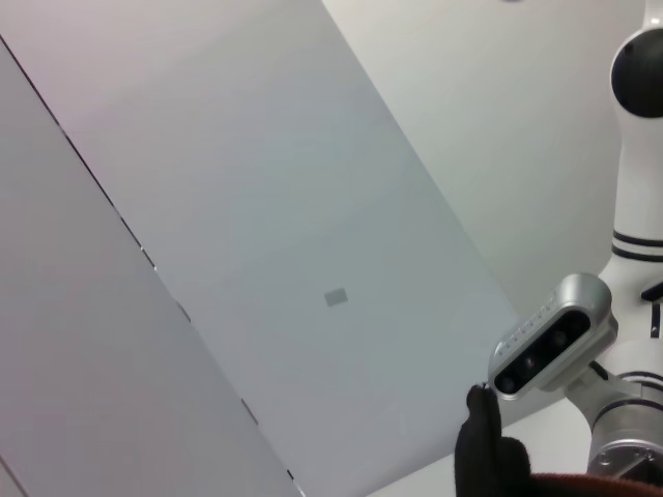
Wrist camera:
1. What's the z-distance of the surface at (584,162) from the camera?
Looks like 96.0 cm.
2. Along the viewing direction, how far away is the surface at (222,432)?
Its depth is about 85.1 cm.
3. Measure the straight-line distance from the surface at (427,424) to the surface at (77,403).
Approximately 50.2 cm.
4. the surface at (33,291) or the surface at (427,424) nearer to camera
The surface at (33,291) is closer to the camera.
